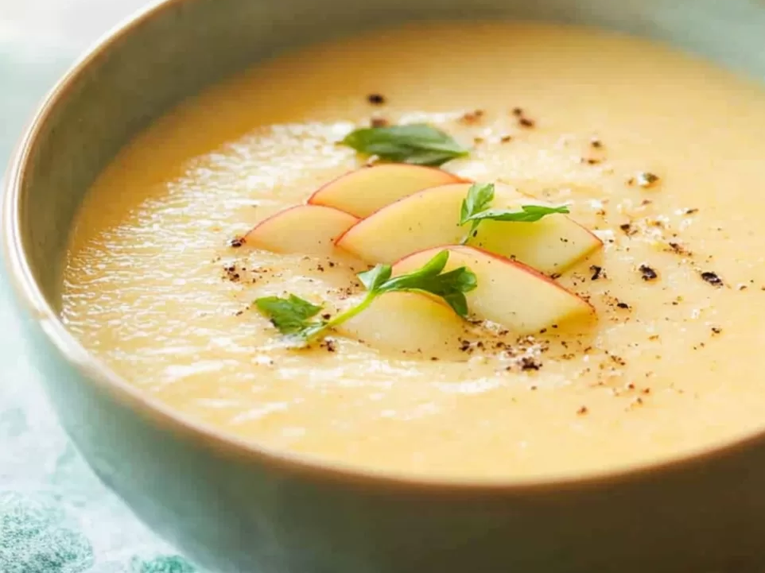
| depth of the parsley leaf at <375, 287> | 462 millimetres |
| distance from camera to the creamy soup at <565, 349> | 462 millimetres |
| line length the parsley leaf at <375, 287> to the apple slice at <445, 229> | 23 millimetres |
| the apple slice at <445, 229> depth value | 480 millimetres |
| the fan of apple slices at <427, 230> distance from viewpoint | 478 millimetres |
| sensor-to-spot at pixel <265, 312> distance | 466 millimetres |
| the spot at pixel <761, 108> camera depth | 527 millimetres |
